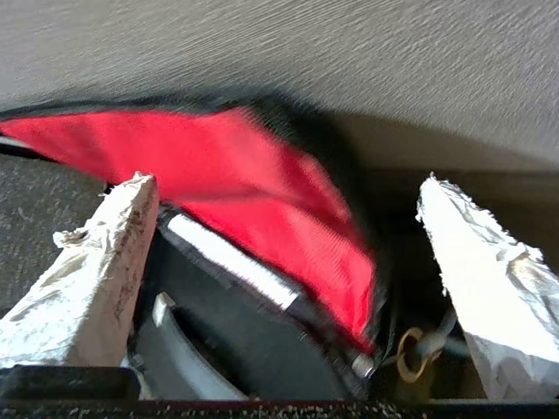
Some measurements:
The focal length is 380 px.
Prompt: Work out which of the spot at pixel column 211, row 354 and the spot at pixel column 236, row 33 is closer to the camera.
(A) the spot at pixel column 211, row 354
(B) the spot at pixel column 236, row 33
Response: B

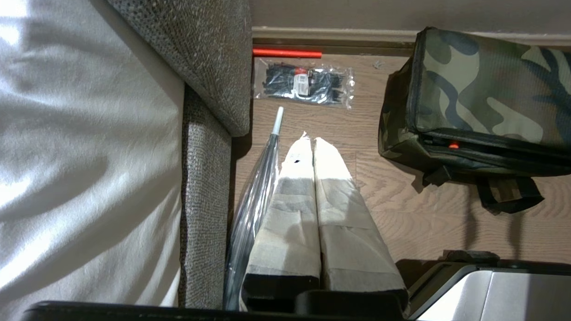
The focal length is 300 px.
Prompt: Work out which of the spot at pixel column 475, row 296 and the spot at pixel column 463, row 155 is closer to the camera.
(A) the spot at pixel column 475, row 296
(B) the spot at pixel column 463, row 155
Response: A

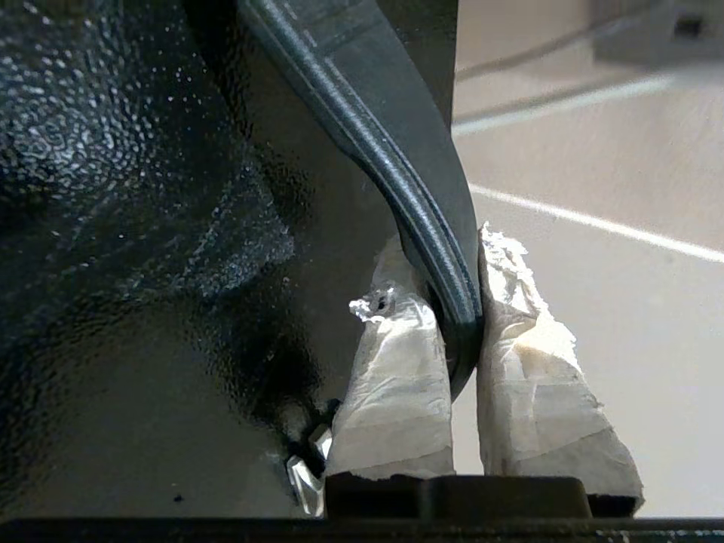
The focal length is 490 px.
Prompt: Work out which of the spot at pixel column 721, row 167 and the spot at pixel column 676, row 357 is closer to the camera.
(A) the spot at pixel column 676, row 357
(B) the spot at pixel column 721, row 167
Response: B

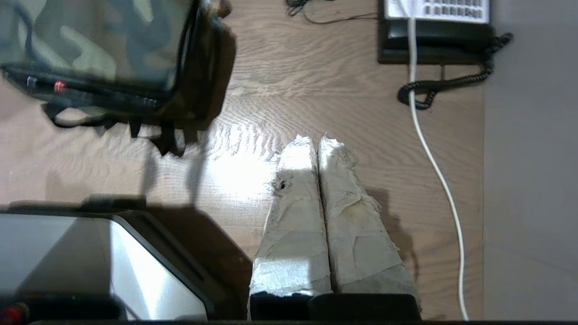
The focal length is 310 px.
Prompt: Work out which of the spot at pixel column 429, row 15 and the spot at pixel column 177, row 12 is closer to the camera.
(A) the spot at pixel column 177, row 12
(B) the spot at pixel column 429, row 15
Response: A

